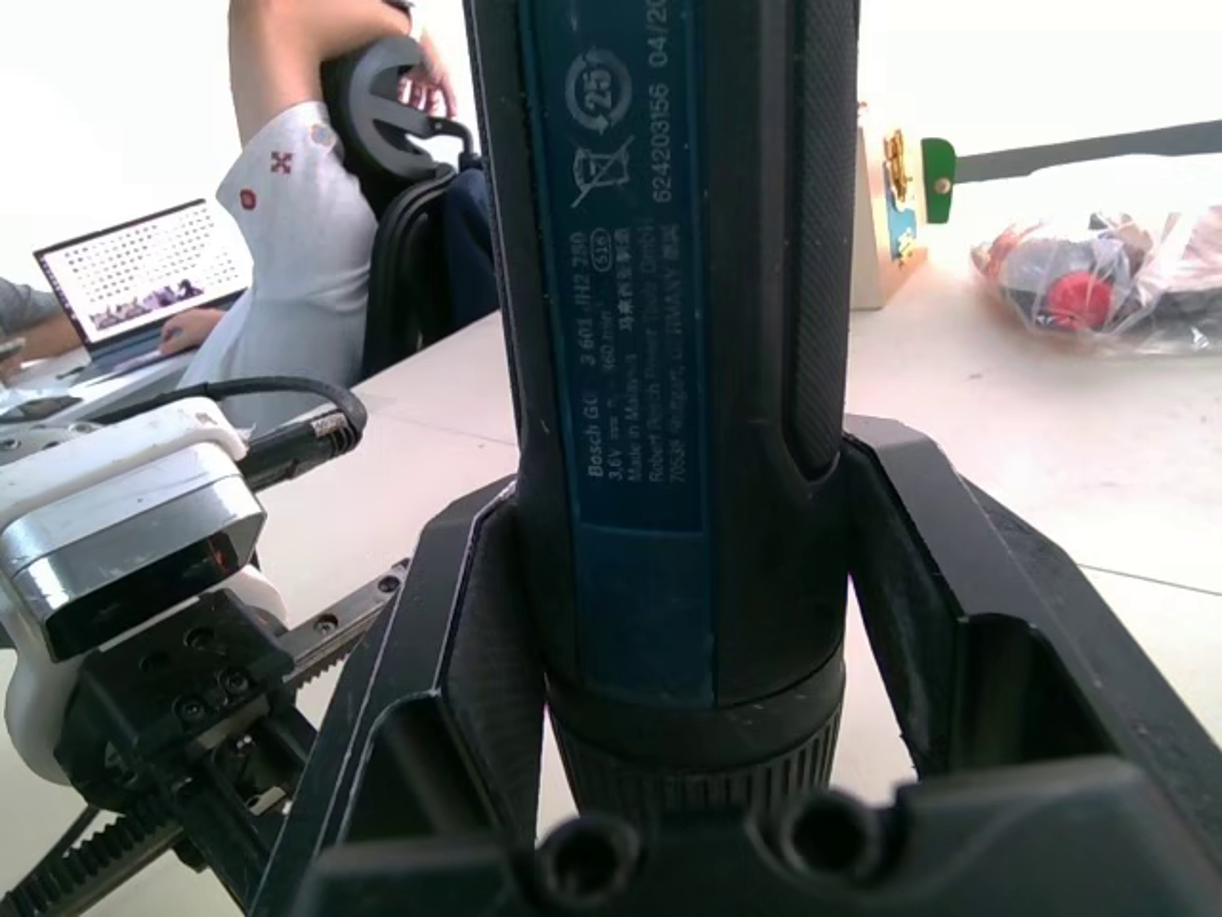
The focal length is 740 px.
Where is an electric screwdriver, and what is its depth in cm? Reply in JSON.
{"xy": [669, 138], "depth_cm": 6.1}
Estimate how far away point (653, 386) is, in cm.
6.7
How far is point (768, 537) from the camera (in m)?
0.073
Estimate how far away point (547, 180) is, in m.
0.064
